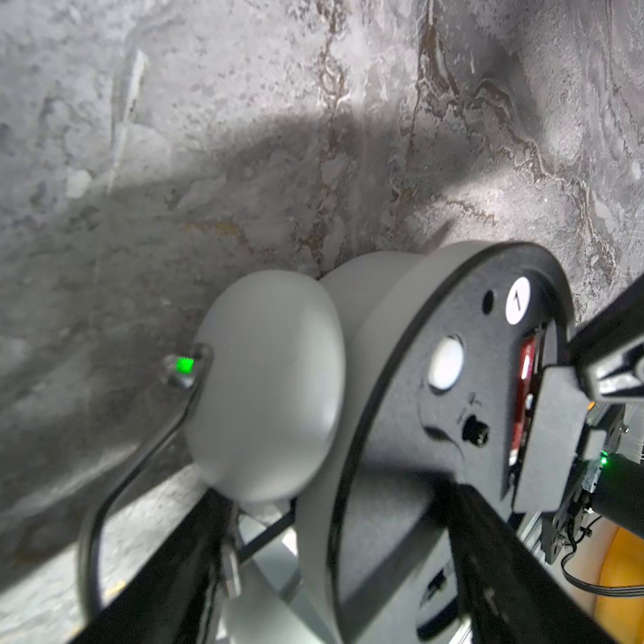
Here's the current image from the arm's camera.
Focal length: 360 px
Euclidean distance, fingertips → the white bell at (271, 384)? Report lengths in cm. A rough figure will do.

About 5 cm

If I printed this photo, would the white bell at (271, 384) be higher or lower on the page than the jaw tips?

Higher

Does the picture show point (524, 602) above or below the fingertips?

Below

